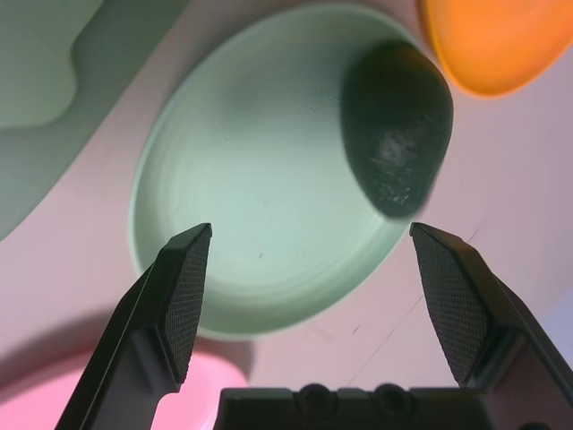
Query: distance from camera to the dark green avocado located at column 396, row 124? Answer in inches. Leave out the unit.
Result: 7.0
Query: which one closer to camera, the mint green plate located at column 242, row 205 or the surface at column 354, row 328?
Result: mint green plate located at column 242, row 205
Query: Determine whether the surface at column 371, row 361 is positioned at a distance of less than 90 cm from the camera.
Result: Yes.
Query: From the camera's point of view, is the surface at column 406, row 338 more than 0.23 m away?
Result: Yes.
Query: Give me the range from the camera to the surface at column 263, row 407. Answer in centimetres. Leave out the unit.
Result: 6.1
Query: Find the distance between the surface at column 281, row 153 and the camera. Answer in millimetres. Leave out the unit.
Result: 190
